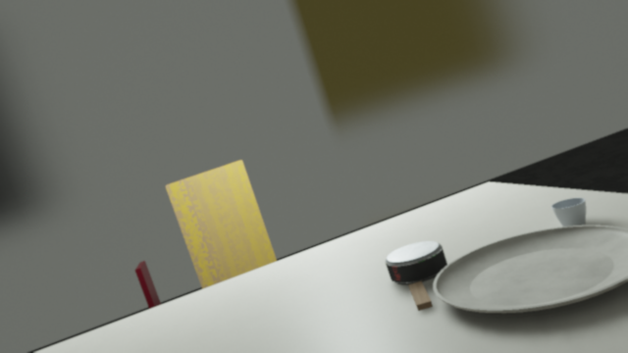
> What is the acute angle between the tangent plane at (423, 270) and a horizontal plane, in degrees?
90°
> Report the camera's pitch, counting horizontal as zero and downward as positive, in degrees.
5°
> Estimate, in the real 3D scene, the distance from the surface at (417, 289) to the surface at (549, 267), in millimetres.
162 mm
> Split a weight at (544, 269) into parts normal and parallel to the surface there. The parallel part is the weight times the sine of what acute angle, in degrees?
0°
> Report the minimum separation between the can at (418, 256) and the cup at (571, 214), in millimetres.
167 mm
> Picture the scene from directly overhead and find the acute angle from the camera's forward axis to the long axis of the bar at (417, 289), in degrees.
5°
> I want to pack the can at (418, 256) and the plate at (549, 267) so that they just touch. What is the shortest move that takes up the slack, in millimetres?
21 mm
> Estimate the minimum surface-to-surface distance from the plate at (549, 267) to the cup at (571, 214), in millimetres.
37 mm
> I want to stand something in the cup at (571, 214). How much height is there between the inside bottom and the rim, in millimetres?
25 mm
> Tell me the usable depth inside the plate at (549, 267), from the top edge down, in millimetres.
15 mm
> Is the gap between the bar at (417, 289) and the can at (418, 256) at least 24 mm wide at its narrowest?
no
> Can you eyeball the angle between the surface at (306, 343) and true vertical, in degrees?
90°
